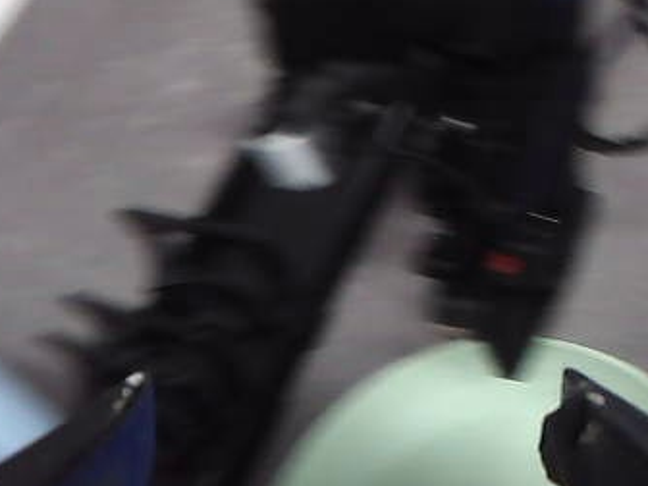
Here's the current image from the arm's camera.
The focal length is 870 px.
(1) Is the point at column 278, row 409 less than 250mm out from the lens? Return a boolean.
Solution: false
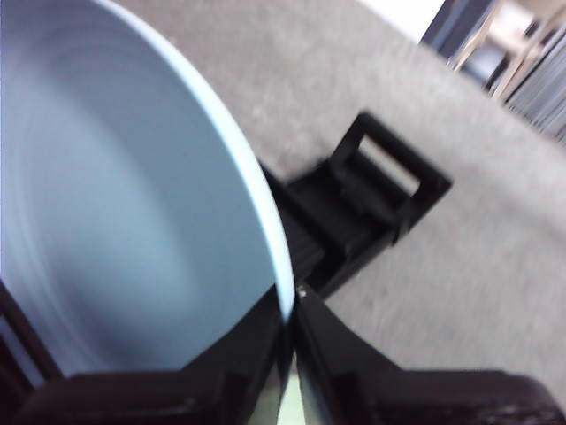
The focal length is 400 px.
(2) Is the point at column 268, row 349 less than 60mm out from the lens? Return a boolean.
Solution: false
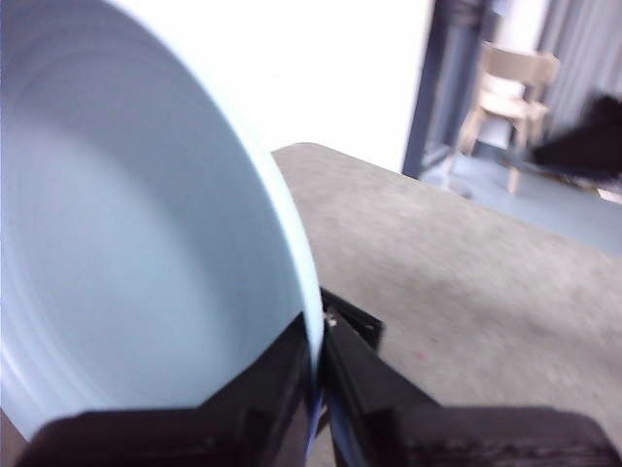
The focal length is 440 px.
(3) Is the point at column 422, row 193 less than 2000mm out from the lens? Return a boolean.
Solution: true
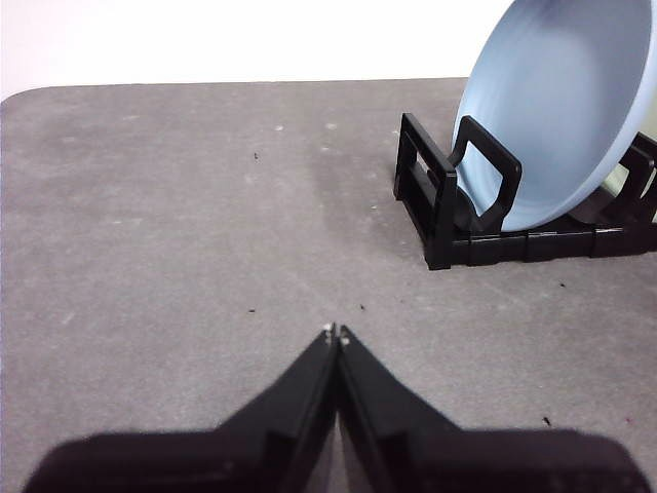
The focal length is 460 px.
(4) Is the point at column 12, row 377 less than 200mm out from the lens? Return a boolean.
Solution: false
